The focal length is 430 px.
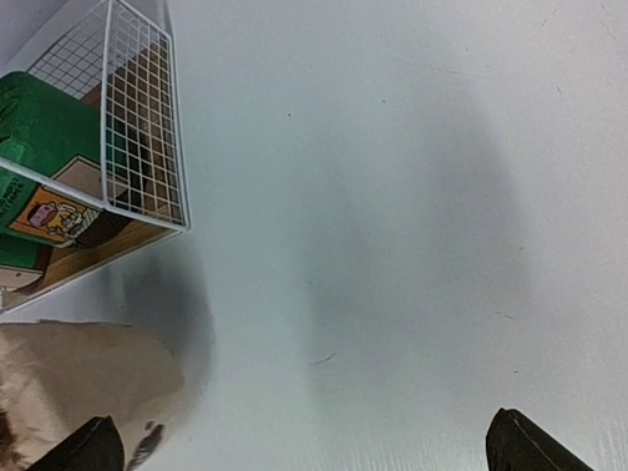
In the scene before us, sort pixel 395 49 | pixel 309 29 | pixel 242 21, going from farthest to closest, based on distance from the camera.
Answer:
pixel 242 21 → pixel 309 29 → pixel 395 49

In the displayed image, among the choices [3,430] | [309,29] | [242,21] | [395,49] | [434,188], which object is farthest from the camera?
[242,21]

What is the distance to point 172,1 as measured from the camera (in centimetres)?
37.7

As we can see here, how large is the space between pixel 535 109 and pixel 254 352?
22.8 cm

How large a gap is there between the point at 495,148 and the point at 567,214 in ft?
0.182

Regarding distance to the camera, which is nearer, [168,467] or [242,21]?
[168,467]

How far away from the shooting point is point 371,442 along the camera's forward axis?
226 mm

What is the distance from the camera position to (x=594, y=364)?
18.4 centimetres

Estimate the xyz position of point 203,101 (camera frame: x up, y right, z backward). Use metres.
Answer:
(0.108, -0.089, -0.326)

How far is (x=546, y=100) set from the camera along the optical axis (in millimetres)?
217

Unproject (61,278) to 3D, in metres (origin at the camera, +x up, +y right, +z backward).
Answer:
(-0.041, -0.236, -0.353)

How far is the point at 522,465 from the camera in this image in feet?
0.252

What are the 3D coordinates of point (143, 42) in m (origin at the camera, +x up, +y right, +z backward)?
(0.191, -0.168, -0.373)

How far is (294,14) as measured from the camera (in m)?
0.305

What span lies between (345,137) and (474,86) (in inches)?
3.43

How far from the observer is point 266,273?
0.273 meters

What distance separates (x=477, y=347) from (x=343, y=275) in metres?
0.088

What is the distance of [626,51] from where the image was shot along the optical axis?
0.648 feet

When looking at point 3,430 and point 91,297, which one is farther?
point 91,297

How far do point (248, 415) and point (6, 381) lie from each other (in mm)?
154

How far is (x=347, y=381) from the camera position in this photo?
0.239 m

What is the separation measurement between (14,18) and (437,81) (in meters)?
0.672

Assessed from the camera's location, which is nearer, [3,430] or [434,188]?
[3,430]
